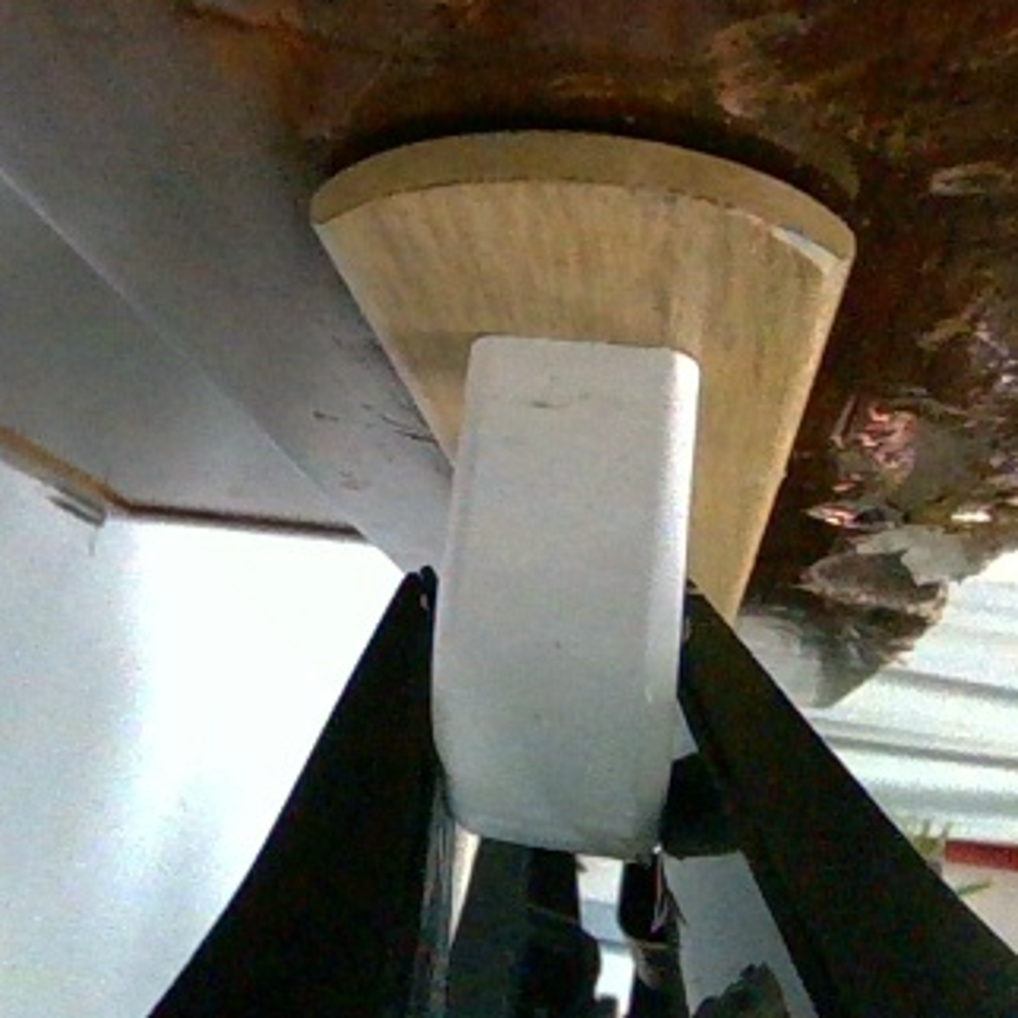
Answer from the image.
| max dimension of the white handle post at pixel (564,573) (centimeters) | 3 |
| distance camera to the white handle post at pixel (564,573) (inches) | 3 |
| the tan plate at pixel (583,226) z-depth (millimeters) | 65 |
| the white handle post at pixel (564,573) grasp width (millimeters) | 14 |
